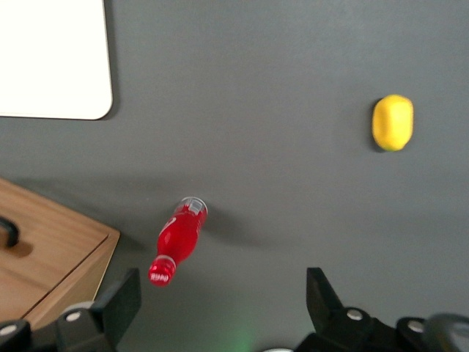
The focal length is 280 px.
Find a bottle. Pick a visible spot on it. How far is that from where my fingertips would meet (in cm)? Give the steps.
Where the fingertips would meet: at (220, 273), depth ≈ 15.5 cm
Bottle: at (178, 237), depth ≈ 35.7 cm
Forward = object depth - fingertip depth = 35.7 - 15.5 = 20.2 cm
Right of the fingertips ≈ -6.5 cm
Down from the fingertips ≈ 2.4 cm
Straight-line distance = √(forward² + right² + down²) = √(20.2² + (-6.5)² + 2.4²) = 21.4 cm
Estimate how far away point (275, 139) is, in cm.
44.3
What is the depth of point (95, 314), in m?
0.106
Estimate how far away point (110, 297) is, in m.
0.113
